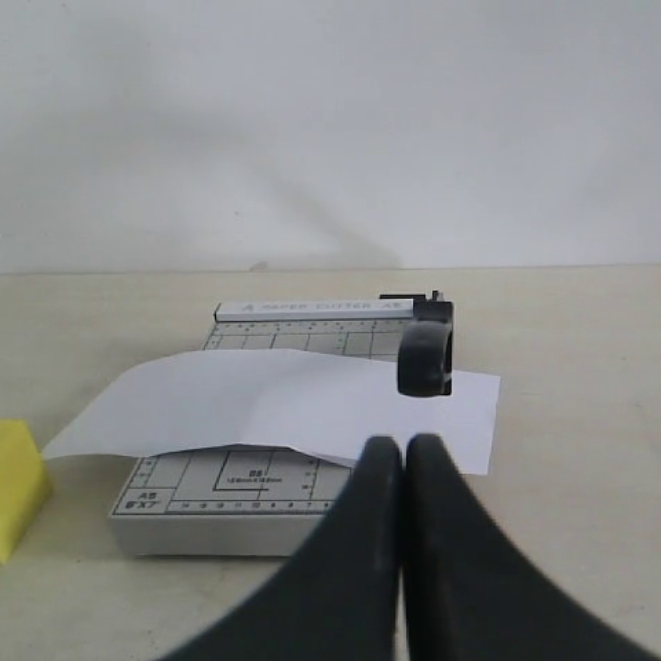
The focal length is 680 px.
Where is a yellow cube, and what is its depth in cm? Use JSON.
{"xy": [7, 471], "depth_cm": 42.1}
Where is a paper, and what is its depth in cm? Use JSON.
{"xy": [317, 405], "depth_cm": 46.5}
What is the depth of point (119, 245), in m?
0.73
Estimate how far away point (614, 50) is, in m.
0.58
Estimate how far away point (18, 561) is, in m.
0.42
